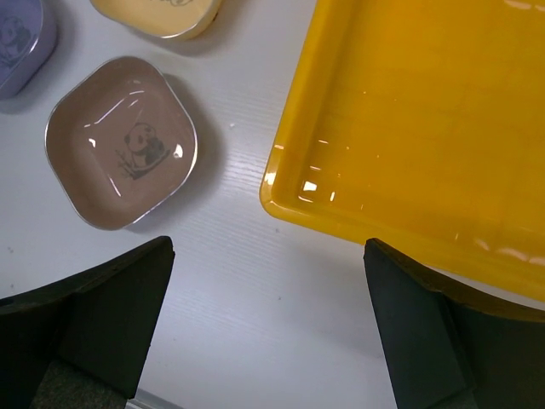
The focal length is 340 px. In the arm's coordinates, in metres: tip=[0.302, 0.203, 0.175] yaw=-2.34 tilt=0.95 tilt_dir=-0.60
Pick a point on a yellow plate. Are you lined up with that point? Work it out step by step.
Yellow plate: pixel (410, 144)
Spot straight below the gripper: (314, 233)
Offset right in the picture ≈ 0.083 m
Offset up in the picture ≈ 0.076 m
Picture right, in the arm's axes = (cos(yaw), sin(yaw)) = (cos(-2.34), sin(-2.34)) = (-0.696, -0.718)
Picture up, in the arm's axes = (-sin(yaw), cos(yaw)) = (0.718, -0.696)
Move = offset right * picture right + offset up * picture up = 0.083 * (-0.696, -0.718) + 0.076 * (0.718, -0.696) = (-0.003, -0.112) m
Goal = tip + move = (0.302, 0.203) + (-0.003, -0.112) = (0.299, 0.091) m
Length of the move = sqrt((-0.003)^2 + (-0.112)^2) = 0.112 m
Lined up (within 0.02 m)? 0.112 >= 0.02, so no
